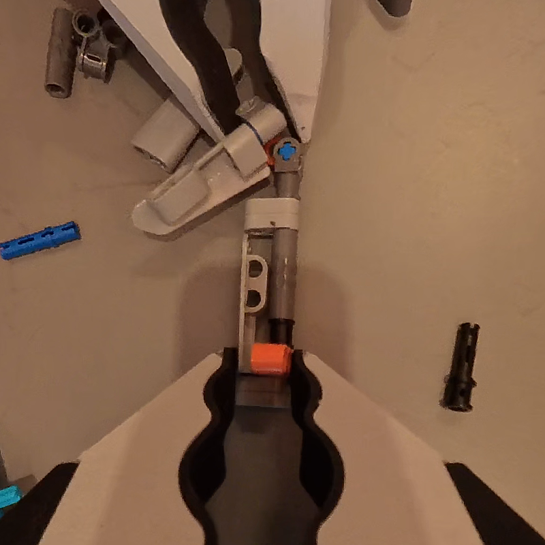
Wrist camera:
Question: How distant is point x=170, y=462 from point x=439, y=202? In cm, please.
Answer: 11.3 centimetres

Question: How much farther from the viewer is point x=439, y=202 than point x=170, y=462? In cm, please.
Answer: 7.9 centimetres

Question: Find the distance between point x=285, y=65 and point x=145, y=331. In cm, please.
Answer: 7.7 centimetres

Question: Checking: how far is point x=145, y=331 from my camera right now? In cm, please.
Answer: 16.0 centimetres

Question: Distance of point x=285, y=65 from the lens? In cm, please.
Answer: 14.8 centimetres

